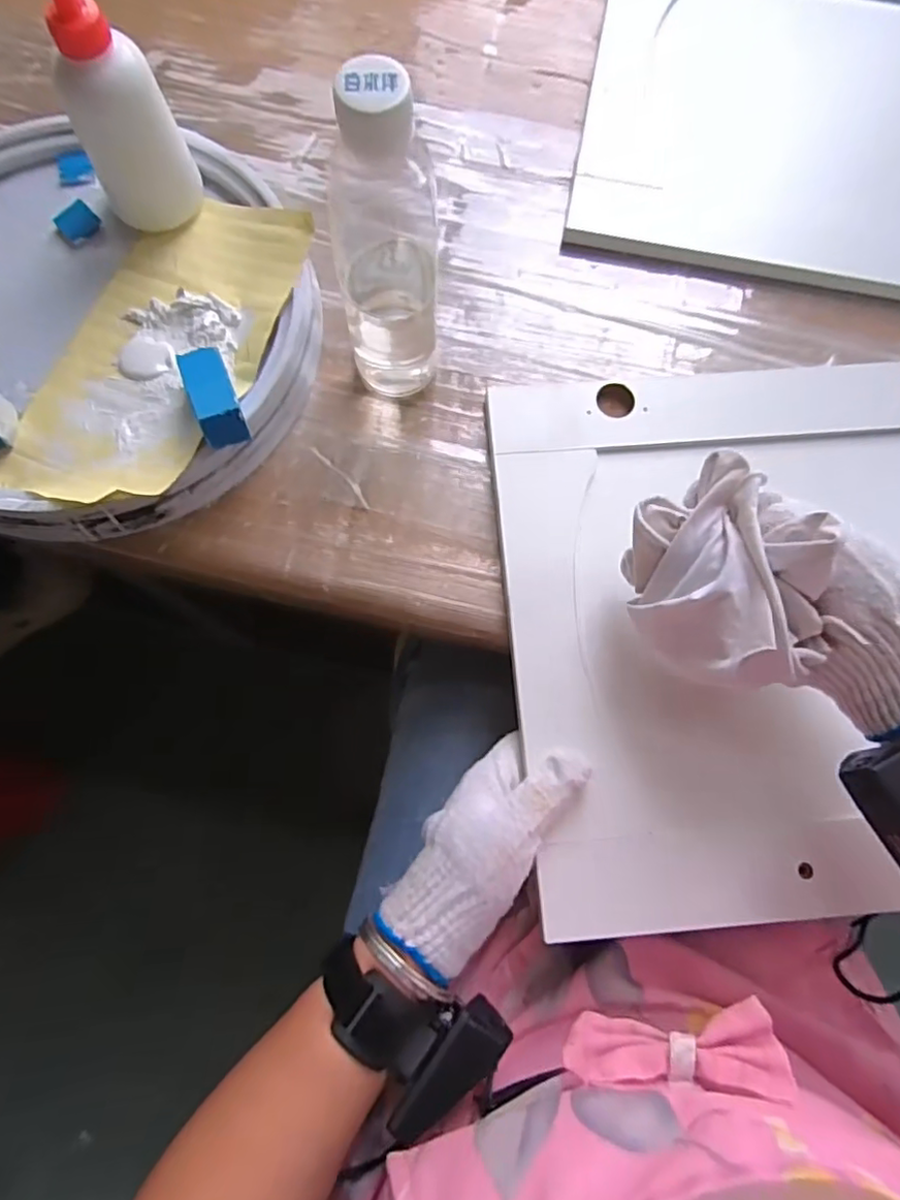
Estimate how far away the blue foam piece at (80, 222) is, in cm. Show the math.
Edges: (60, 237), (93, 211)
Real span ≈ 2.9 cm
Span in the image = √((93 - 60)² + (237 - 211)²) = 42 px
Focal length ≈ 620 px
Distance from the camera = focal length × real span / span in the image = 620 × 2.9 / 42 = 42.8 cm
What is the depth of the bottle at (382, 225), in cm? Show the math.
Edges: (382, 54), (382, 398)
Real span ≈ 18.5 cm
Span in the image = 398 - 54 = 344 px
Distance from the camera = focal length × real span / span in the image = 620 × 18.5 / 344 = 33.3 cm
